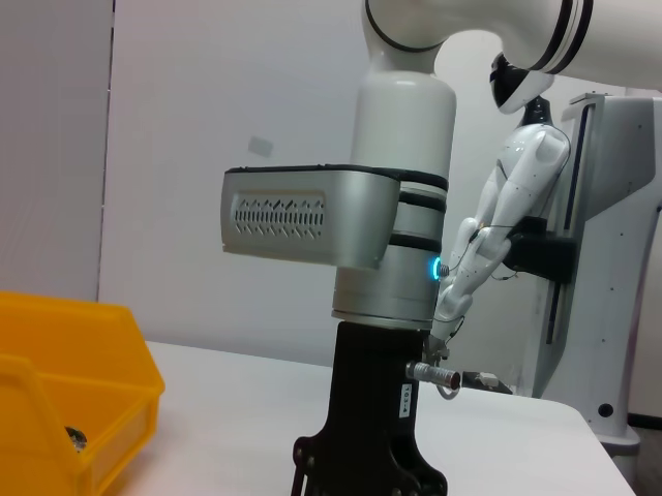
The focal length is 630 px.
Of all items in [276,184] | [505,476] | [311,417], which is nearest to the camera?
[276,184]

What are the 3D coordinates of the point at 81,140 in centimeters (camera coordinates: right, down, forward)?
(-28.8, -13.2, 75.4)

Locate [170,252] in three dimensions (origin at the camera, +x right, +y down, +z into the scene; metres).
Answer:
(-0.200, 0.002, 0.822)

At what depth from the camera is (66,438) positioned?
36.9cm

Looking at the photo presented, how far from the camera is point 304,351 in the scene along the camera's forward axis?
82.2 centimetres

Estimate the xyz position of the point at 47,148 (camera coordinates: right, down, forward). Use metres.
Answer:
(-0.298, -0.111, 0.685)

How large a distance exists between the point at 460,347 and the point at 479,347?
71mm

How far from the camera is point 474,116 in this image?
2.437 meters

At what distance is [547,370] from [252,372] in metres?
1.493

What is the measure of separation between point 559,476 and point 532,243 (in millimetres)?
1427

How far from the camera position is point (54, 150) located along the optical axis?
0.699 meters

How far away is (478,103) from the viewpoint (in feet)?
7.966

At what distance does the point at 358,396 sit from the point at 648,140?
1.758 meters

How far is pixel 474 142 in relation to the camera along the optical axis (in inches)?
96.44

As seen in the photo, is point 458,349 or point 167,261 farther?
point 458,349

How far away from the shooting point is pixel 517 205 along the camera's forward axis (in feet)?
6.037

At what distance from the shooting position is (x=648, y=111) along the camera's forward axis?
1799mm

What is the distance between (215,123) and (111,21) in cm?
17.8

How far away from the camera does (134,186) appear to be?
2.673 ft

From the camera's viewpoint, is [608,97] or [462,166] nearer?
[608,97]

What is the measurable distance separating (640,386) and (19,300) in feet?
9.229

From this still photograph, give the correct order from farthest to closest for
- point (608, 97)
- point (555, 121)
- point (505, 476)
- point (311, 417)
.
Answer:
point (555, 121)
point (608, 97)
point (311, 417)
point (505, 476)

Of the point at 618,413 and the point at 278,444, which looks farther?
the point at 618,413
